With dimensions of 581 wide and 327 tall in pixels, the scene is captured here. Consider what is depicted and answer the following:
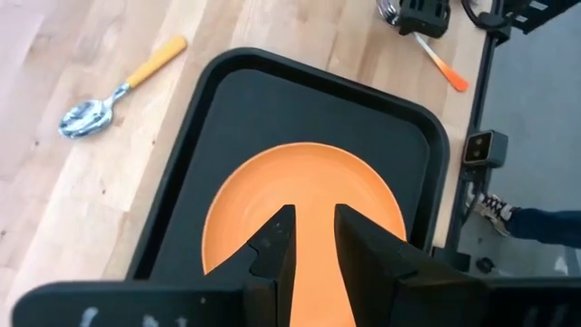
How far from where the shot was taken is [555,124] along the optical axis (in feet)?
4.561

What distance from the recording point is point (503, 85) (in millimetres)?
1383

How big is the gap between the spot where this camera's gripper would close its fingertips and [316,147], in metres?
0.274

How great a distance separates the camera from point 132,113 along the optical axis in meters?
0.379

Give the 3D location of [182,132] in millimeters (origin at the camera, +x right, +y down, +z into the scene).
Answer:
(-137, -42, 364)

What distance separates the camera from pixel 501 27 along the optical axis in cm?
46.4

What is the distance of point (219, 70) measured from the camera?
1.276 feet

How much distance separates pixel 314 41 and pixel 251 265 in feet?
1.372

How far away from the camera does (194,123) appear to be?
374 millimetres

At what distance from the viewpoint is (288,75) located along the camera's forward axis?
407 mm

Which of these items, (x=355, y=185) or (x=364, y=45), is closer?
(x=355, y=185)

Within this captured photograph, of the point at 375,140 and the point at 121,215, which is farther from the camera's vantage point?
the point at 375,140

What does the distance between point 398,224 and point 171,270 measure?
0.947 ft

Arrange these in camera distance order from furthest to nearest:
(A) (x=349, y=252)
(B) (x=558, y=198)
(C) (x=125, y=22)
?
(B) (x=558, y=198) → (C) (x=125, y=22) → (A) (x=349, y=252)

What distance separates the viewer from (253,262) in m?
0.063

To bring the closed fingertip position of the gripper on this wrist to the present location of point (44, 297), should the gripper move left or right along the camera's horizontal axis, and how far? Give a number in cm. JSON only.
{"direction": "left", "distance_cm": 4.0}

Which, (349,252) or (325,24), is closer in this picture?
(349,252)

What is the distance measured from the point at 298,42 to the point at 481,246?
1.308m

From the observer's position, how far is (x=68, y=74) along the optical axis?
375 mm

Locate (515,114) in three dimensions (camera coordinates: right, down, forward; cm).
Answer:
(104.9, -24.2, 137.2)

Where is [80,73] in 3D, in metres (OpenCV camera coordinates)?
(-0.276, -0.121, 0.377)

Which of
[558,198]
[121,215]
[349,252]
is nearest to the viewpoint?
[349,252]

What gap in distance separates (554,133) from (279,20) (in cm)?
158.8

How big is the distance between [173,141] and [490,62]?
1.617 feet

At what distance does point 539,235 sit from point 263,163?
50.89 inches

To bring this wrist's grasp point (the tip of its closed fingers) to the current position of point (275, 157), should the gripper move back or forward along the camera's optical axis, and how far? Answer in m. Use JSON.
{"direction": "forward", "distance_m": 0.261}

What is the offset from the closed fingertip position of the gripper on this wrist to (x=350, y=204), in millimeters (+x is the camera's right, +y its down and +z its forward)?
(67, 32, 282)
